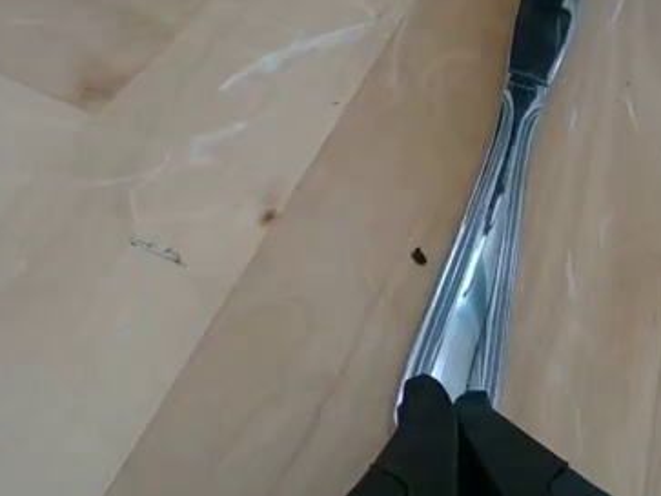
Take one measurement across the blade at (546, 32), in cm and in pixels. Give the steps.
Physical span ≈ 1.4 cm
Edges: (516, 26), (570, 37)
Span in pixels = sqrt((570 - 516)^2 + (37 - 26)^2) = 55 px
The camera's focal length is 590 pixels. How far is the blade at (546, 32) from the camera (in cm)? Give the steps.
Distance from the camera = focal length * physical span / span in pixels = 590 * 1.4 / 55 = 15.0 cm
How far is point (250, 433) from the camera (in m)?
0.090
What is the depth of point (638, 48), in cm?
15.0
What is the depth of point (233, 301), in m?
0.098
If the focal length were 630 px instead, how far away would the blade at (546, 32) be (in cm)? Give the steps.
Distance from the camera = focal length * physical span / span in pixels = 630 * 1.4 / 55 = 16.0 cm
